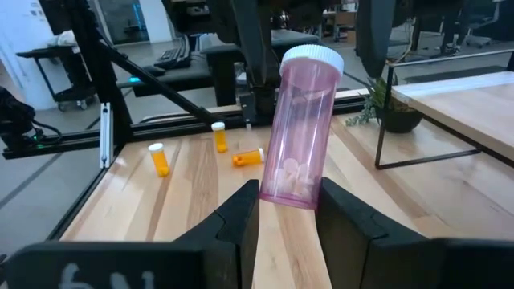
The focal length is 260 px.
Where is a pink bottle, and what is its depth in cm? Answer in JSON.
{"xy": [313, 64], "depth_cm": 10.5}
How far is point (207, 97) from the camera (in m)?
1.06
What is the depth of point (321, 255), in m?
0.32
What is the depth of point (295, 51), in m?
0.11
